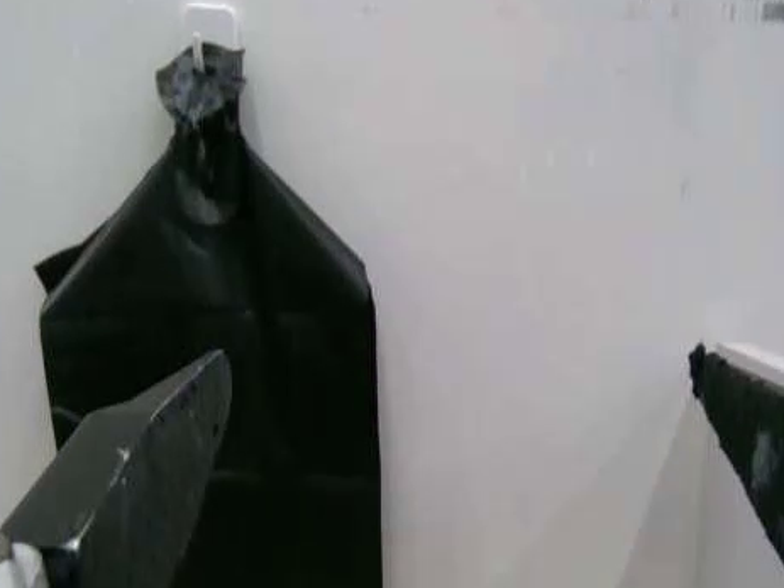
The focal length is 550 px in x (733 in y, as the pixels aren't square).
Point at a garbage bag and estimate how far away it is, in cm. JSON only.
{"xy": [214, 258], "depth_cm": 49.1}
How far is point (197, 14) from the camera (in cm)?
49.1
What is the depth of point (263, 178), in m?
0.49
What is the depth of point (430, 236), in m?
0.53
